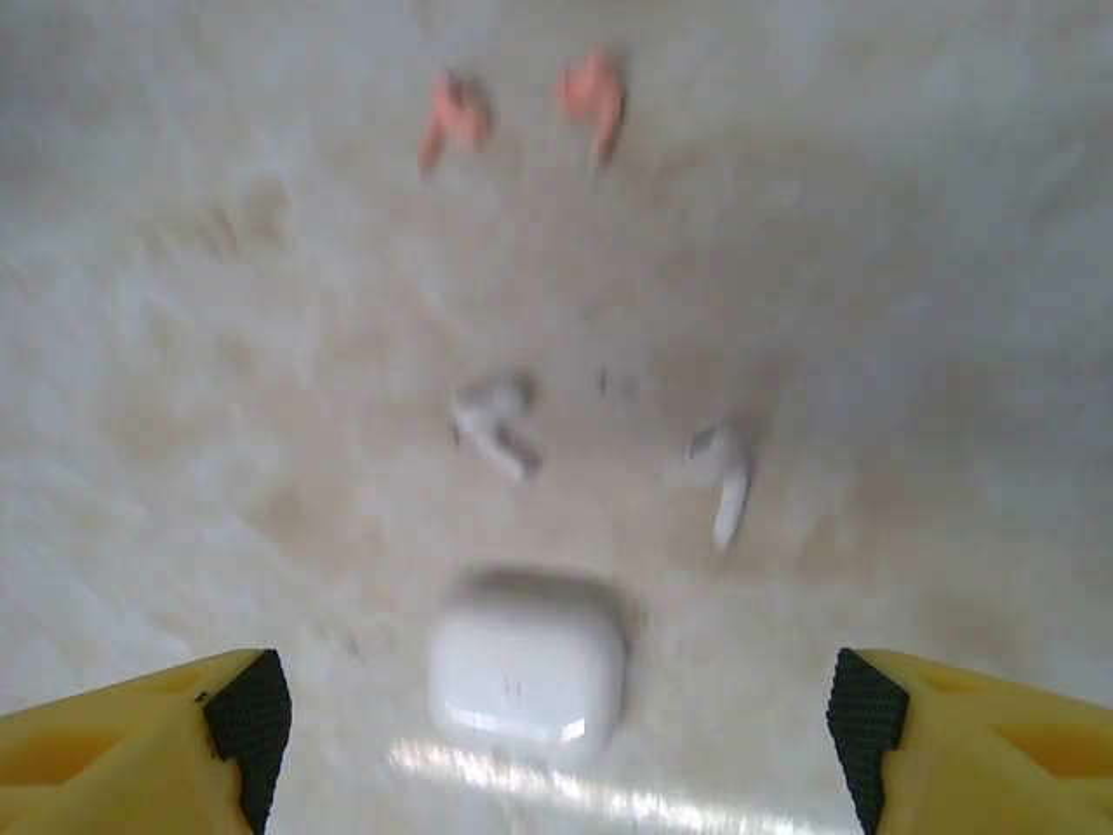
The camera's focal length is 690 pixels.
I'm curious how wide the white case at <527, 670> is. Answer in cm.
6
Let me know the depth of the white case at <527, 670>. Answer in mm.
197
